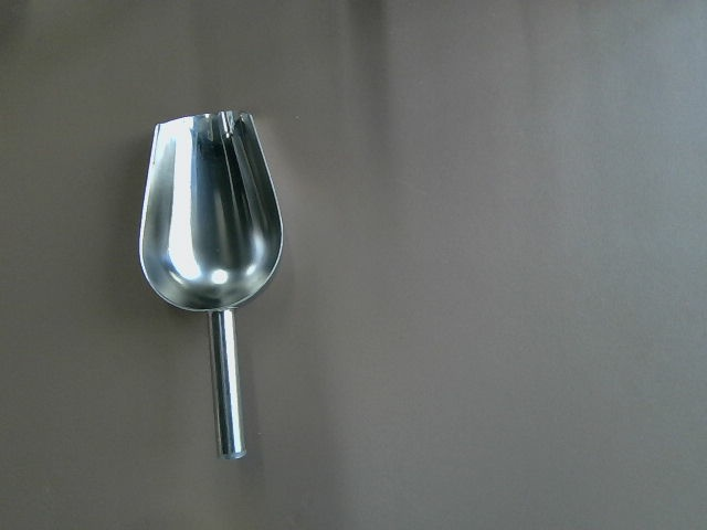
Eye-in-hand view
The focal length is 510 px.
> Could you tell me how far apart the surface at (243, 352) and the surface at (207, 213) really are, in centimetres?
10.5cm
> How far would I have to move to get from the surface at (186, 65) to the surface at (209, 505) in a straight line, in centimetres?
32.5cm
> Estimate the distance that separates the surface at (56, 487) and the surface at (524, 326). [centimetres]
36.7cm
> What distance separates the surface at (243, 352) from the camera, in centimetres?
37.6cm
